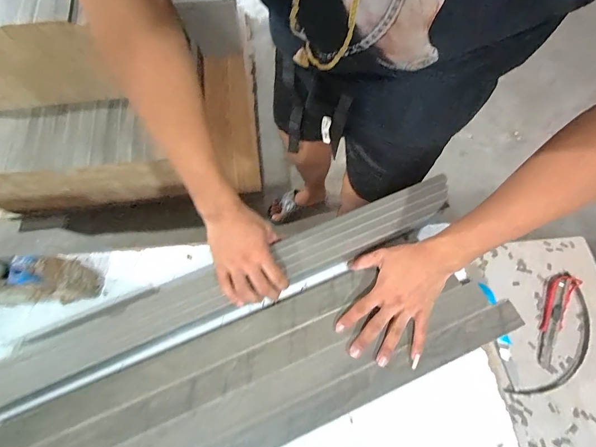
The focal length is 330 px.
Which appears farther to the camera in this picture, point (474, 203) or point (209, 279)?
point (474, 203)

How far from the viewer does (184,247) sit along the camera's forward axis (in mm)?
576

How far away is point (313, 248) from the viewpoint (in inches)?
20.81

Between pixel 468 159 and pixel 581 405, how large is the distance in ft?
4.55

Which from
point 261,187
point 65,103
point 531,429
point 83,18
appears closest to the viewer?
point 531,429

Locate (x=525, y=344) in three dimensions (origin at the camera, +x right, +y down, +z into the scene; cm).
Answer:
(44.2, 23.7, 64.0)

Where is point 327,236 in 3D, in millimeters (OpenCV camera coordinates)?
(49, 22, 537)

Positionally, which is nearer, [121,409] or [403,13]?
[403,13]

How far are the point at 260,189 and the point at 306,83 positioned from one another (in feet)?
3.33

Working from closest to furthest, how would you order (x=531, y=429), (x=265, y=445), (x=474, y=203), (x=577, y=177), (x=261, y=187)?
(x=577, y=177) → (x=265, y=445) → (x=531, y=429) → (x=261, y=187) → (x=474, y=203)

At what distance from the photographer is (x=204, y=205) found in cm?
47.6

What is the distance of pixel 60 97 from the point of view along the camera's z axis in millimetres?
1170

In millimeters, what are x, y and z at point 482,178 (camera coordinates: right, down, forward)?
(960, -237, 1713)

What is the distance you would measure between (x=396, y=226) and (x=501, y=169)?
147.1 centimetres

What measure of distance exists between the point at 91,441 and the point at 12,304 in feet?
0.86

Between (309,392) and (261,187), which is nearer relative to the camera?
(309,392)

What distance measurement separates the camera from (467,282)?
53.8cm

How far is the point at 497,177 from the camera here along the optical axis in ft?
5.52

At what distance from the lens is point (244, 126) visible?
1603mm

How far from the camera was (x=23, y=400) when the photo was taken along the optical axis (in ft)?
1.48

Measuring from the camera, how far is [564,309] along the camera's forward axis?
2.155 feet

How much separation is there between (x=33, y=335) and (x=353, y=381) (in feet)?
1.68

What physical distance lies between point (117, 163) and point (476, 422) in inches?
47.78
